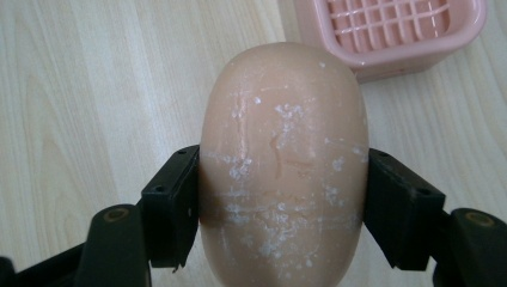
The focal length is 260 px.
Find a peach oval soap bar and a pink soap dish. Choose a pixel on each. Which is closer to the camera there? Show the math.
Peach oval soap bar: at (283, 162), depth ≈ 6.8 cm
Pink soap dish: at (390, 36), depth ≈ 13.9 cm
Compare the depths: 6.8 < 13.9
Closer to the camera: peach oval soap bar
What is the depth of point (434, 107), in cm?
15.9
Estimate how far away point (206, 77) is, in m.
0.17
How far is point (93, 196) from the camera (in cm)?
16.7
